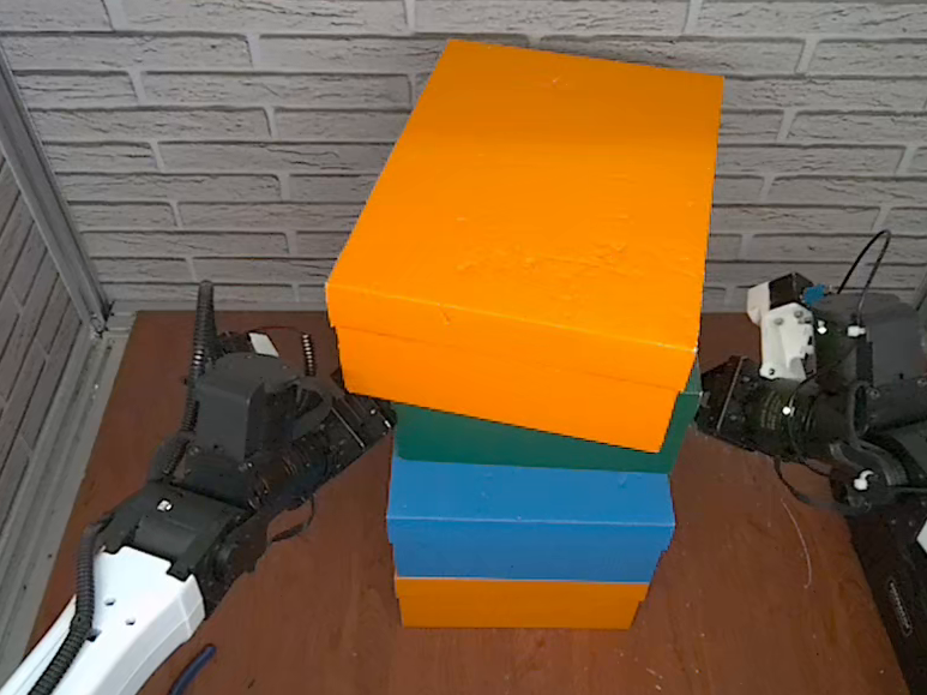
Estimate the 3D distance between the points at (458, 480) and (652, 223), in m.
0.281
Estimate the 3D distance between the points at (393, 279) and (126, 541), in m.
0.239
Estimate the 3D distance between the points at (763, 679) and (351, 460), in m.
0.510
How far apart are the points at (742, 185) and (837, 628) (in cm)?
55.7
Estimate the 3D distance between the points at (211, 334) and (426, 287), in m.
0.189
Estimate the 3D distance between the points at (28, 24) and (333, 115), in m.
0.340
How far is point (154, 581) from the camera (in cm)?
51.1
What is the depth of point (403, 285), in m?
0.584
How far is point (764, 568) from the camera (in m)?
0.982
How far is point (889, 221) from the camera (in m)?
1.166
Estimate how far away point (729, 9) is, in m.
0.939
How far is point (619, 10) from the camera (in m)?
0.944
